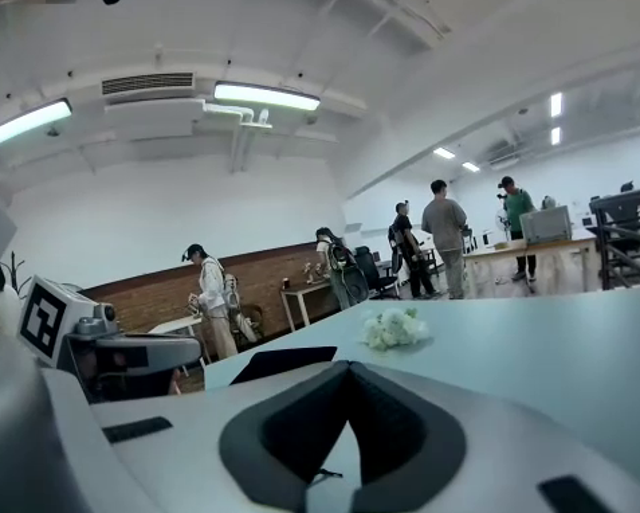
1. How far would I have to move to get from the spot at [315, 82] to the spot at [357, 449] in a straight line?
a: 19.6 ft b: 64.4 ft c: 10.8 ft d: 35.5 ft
c
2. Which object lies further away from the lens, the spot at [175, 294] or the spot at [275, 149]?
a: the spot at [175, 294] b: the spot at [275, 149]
b
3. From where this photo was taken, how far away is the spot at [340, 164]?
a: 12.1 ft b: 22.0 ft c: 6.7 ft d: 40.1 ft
a
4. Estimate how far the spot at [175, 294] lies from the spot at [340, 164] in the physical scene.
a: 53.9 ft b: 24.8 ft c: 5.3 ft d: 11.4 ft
d
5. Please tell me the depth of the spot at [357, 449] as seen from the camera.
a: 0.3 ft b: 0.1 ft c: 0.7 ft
c
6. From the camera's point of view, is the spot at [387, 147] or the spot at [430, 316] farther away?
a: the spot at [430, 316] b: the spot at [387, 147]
b
